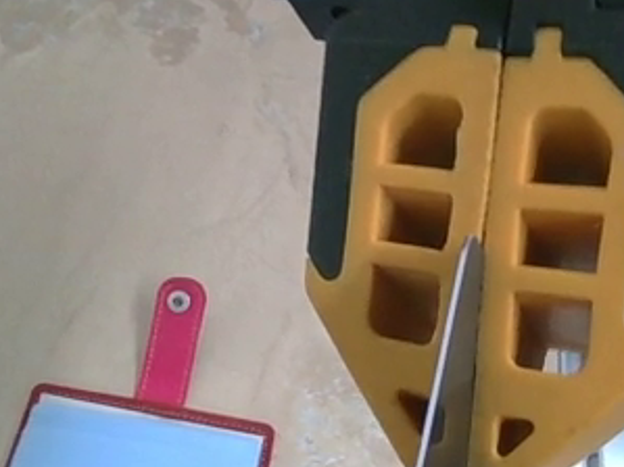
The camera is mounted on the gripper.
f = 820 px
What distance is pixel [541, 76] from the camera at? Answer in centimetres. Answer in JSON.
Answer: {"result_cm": 10.4}
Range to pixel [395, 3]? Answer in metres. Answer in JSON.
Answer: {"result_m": 0.116}
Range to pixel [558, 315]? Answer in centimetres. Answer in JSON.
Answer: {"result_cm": 10.7}
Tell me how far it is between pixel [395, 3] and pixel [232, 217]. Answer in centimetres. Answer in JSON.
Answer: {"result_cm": 31.7}
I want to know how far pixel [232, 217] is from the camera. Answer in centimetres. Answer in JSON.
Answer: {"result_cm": 42.8}
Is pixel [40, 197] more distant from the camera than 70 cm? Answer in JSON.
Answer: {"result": false}
